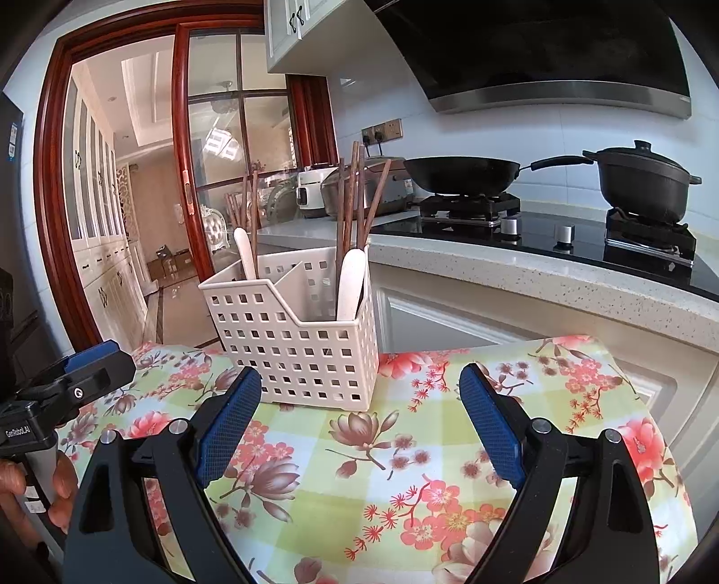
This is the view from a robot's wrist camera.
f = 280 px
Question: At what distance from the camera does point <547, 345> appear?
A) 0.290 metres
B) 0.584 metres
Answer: A

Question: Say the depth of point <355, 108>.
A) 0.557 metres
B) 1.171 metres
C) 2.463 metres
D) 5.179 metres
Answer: B

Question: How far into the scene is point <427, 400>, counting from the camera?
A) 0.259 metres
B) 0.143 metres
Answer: A

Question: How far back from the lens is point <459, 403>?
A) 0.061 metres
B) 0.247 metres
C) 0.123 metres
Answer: B

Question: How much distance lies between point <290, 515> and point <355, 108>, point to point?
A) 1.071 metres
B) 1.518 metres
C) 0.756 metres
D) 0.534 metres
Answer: B

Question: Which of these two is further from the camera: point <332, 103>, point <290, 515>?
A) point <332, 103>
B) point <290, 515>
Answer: A

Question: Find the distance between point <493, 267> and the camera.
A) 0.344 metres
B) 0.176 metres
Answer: A

